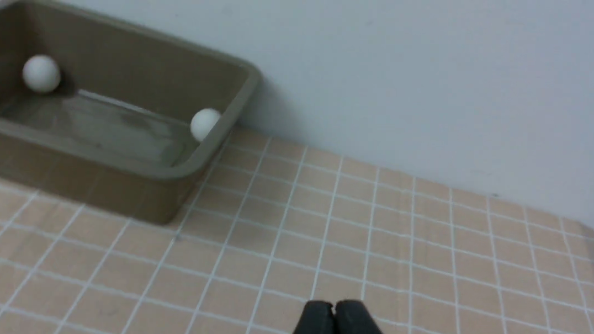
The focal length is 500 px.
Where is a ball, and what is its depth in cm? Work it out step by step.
Location: (40, 72)
Opposite edges: (41, 55), (41, 93)
Size in the image = 93 - 55 = 38 px
Physical size ~ 4.3 cm
Depth = focal length * physical size / size in the image = 500 * 4.3 / 38 = 56.6 cm
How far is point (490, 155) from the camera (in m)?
0.60
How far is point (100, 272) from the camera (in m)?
0.44
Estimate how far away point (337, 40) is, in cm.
54.8
